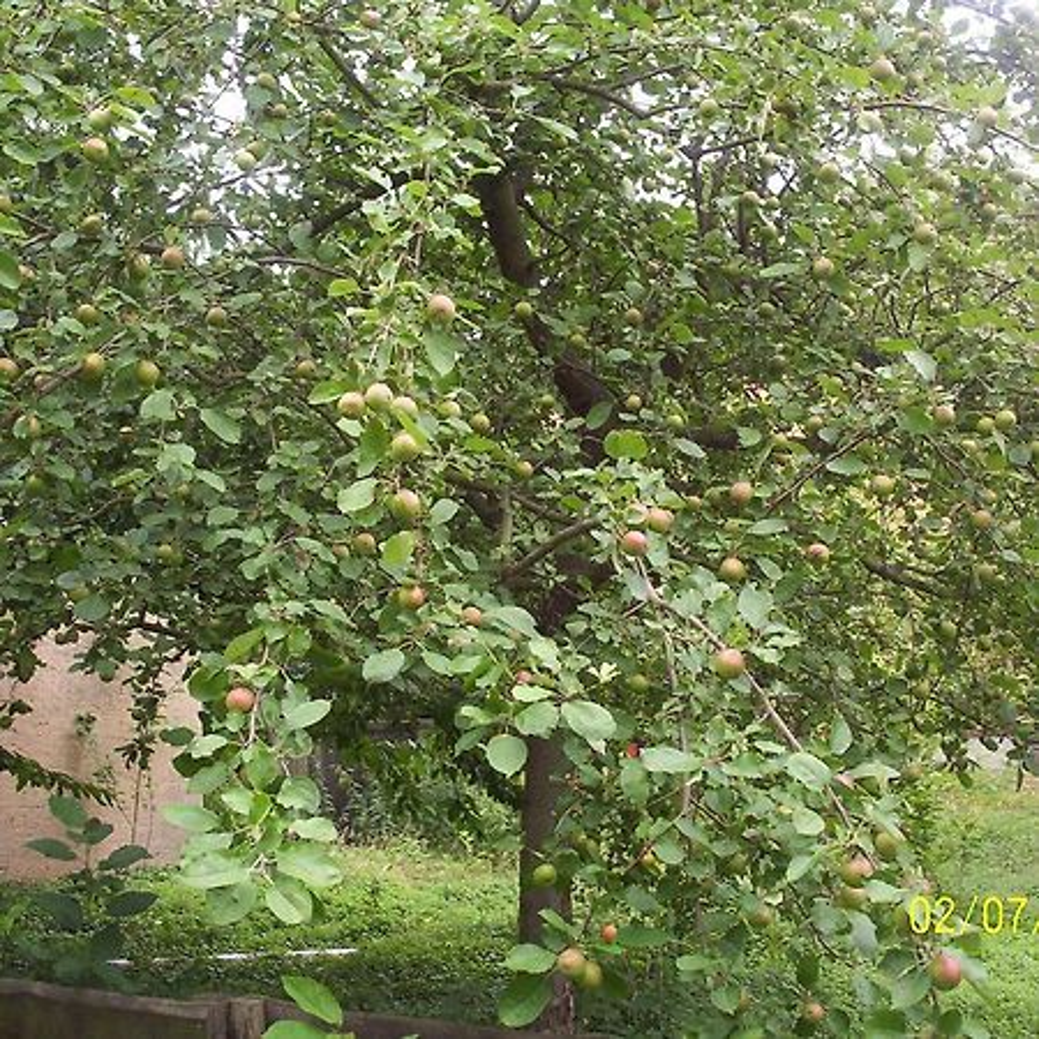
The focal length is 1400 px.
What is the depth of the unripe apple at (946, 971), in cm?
176.8
